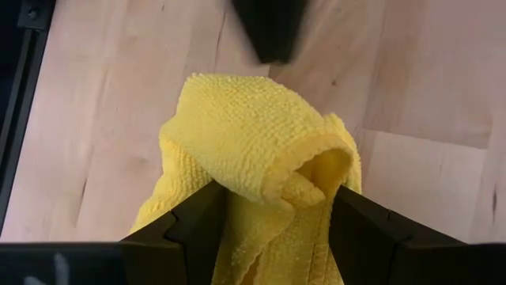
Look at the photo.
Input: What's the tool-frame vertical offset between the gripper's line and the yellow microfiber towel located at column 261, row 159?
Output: Up: 2.5 cm.
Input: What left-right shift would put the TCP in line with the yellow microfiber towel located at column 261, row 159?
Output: Left: 0.8 cm.
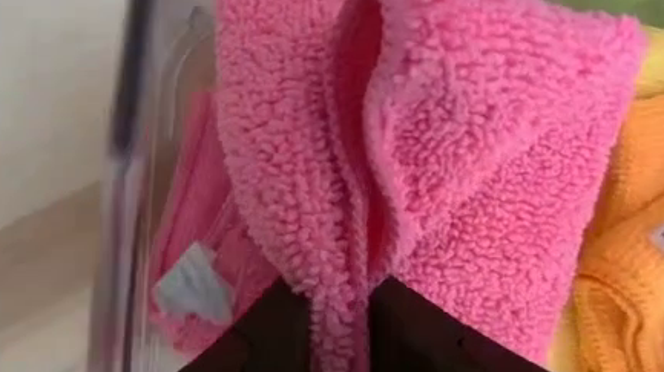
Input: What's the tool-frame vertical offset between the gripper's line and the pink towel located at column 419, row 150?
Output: Up: 3.2 cm.
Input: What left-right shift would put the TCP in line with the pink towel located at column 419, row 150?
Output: Right: 1.3 cm.
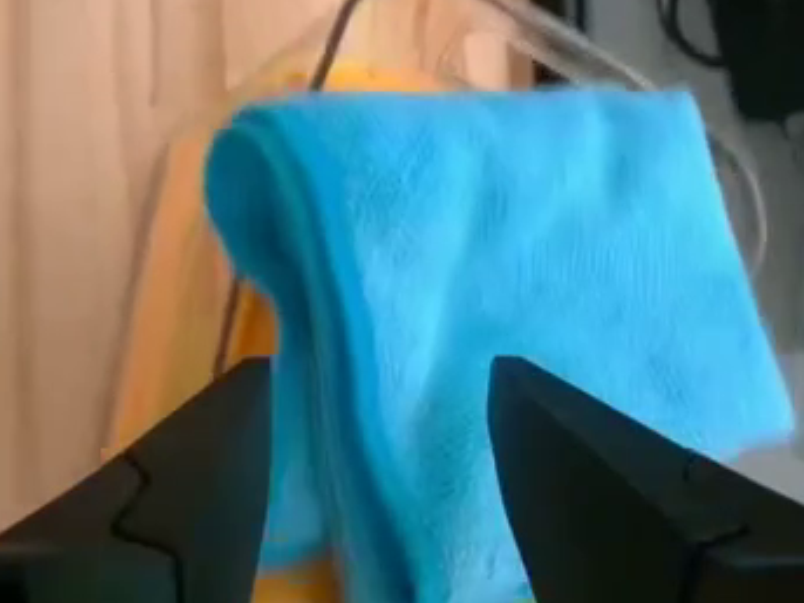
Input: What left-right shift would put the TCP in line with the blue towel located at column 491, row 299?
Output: Right: 2.1 cm.
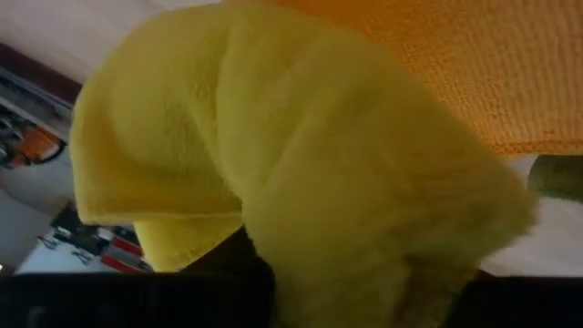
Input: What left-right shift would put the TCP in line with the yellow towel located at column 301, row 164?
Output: Left: 0.8 cm.
